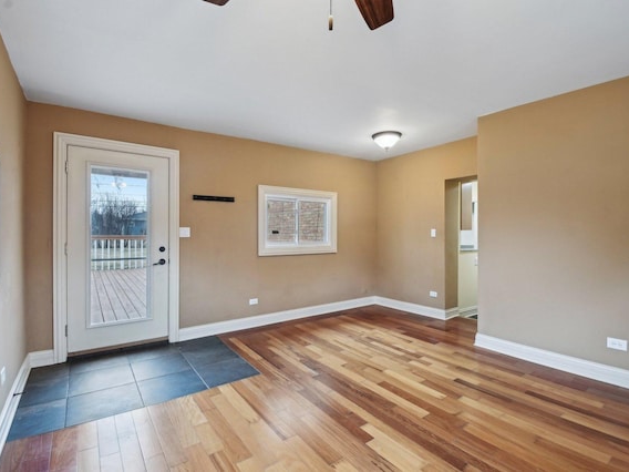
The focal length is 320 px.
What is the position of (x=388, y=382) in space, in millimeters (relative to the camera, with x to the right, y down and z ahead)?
(657, 1306, 2868)

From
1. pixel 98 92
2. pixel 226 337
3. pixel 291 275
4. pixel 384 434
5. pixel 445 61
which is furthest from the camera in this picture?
pixel 291 275

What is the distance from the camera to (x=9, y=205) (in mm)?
2622

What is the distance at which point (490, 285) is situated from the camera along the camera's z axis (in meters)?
3.65

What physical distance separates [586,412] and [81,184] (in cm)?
500

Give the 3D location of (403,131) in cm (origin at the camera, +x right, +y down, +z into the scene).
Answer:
(117, -137, 422)

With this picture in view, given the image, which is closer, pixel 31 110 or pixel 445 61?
pixel 445 61

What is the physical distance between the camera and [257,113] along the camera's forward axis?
3621 mm

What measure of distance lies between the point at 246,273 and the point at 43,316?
2191mm

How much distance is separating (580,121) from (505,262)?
1524mm

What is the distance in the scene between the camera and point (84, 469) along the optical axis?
187 centimetres

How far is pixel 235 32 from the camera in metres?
2.20

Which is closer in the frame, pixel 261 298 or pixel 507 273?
pixel 507 273

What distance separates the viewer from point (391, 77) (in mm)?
2777

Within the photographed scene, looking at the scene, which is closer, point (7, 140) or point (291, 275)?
point (7, 140)

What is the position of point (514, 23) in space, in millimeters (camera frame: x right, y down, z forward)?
(1290, -1368, 2059)

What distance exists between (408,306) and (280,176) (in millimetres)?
2979

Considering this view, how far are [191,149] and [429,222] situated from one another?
3607 mm

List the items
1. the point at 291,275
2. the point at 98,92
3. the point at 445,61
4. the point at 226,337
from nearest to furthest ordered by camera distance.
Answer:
1. the point at 445,61
2. the point at 98,92
3. the point at 226,337
4. the point at 291,275

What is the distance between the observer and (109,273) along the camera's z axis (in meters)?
3.63

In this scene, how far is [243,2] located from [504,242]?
3335mm

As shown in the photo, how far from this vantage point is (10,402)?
2452mm

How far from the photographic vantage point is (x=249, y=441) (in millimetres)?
2095
